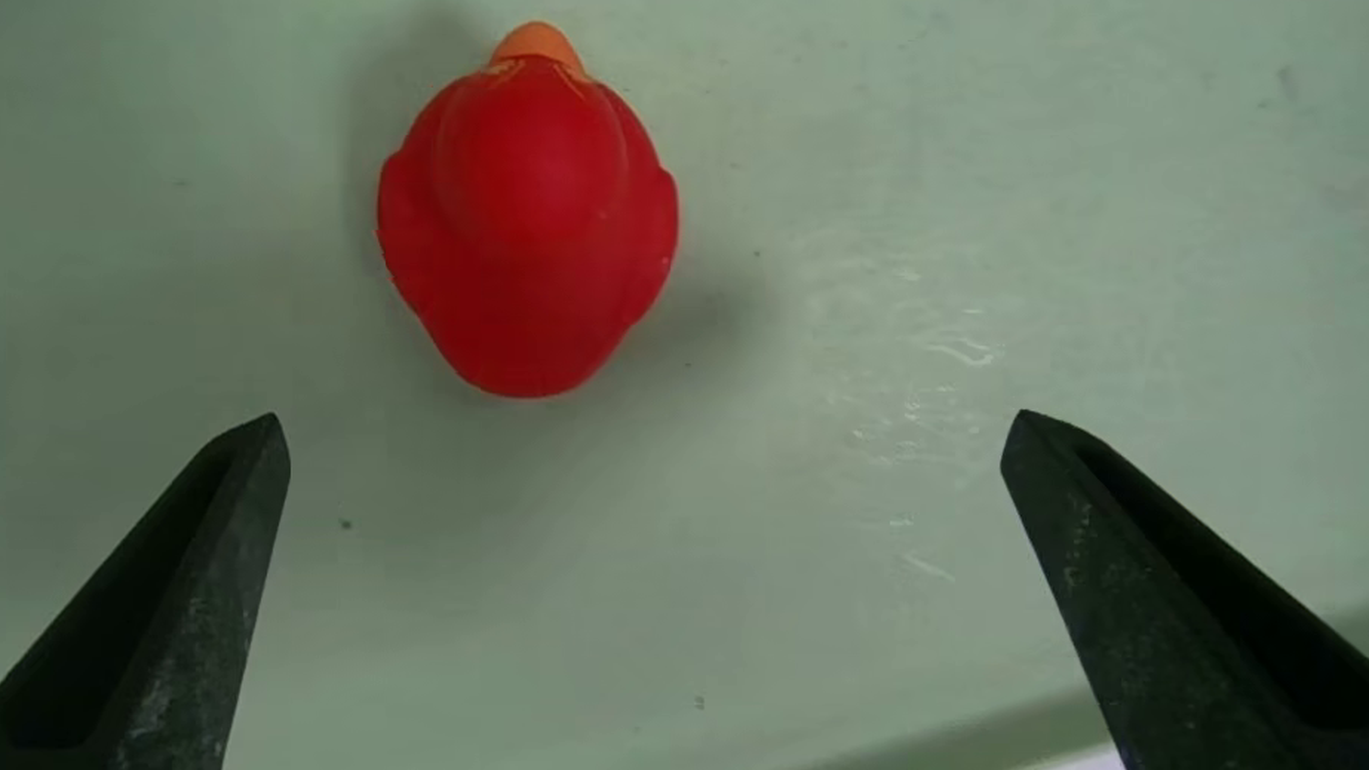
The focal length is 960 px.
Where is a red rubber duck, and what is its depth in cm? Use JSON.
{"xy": [528, 212], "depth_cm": 12.5}
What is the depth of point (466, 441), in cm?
17.5
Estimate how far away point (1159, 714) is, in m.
0.090
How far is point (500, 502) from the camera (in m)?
0.178
